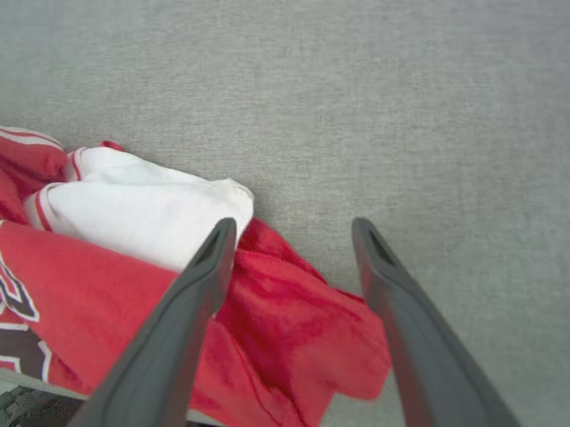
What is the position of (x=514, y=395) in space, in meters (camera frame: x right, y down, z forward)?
(0.110, 0.088, 0.133)

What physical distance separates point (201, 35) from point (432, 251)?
0.19 metres

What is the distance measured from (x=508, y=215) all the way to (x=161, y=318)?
0.528 ft

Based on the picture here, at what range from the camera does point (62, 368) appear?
0.483 ft

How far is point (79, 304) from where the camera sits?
0.405 feet

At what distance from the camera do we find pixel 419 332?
0.07 meters

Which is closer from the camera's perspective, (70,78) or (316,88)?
(316,88)

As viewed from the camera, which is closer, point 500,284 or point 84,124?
point 500,284

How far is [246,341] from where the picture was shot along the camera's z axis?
13.9cm

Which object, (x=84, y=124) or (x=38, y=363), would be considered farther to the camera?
(x=84, y=124)

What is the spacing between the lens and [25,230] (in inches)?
5.12

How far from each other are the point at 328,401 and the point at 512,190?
5.43 inches

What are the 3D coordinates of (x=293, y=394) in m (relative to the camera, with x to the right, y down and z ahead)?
(0.004, 0.083, 0.132)

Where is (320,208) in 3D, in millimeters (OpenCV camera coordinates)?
(20, -3, 159)

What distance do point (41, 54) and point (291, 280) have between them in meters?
0.26

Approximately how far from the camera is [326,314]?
0.14m

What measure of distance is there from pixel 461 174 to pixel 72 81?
261mm

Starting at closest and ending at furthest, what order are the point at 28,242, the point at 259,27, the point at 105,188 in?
the point at 28,242, the point at 105,188, the point at 259,27

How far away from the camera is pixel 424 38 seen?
16.1 cm

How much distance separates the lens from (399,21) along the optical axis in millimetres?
165

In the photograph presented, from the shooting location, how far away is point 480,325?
0.14 metres

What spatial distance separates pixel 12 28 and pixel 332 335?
0.35 m

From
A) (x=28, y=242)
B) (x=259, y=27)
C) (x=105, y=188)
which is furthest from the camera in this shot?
(x=259, y=27)
